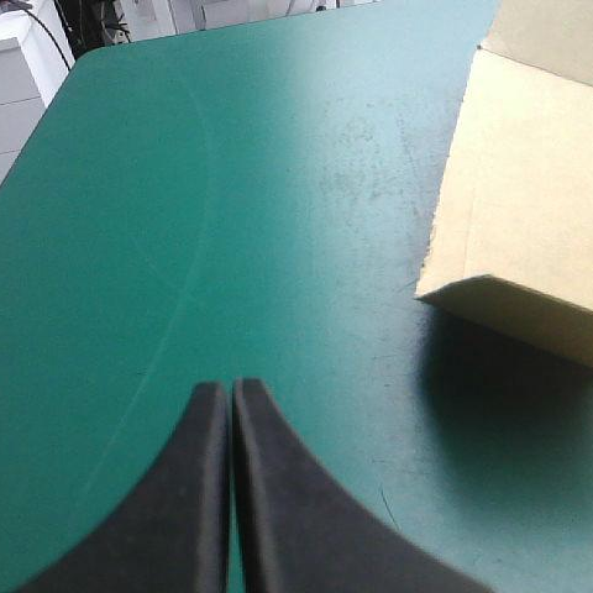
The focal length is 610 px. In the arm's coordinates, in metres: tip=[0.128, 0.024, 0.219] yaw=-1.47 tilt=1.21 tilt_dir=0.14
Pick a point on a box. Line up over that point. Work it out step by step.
Box: at (529, 308)
Spot straight below the gripper: below the picture
Error right in the picture ≈ 0.128 m
Error up in the picture ≈ 0.126 m
Picture right, in the arm's axes = (cos(yaw), sin(yaw)) = (cos(-1.47), sin(-1.47)) = (0.101, -0.995)
Picture up, in the arm's axes = (-sin(yaw), cos(yaw)) = (0.995, 0.101)
Move = error right · picture right + error up · picture up = 0.128 · (0.101, -0.995) + 0.126 · (0.995, 0.101) = (0.138, -0.115) m
New position = tip + move = (0.128, 0.024) + (0.138, -0.115) = (0.266, -0.091) m
Length of the move = √(0.138² + (-0.115)²) = 0.180 m
Lined up to begin with (within 0.02 m)? 0.180 ≥ 0.02, so no
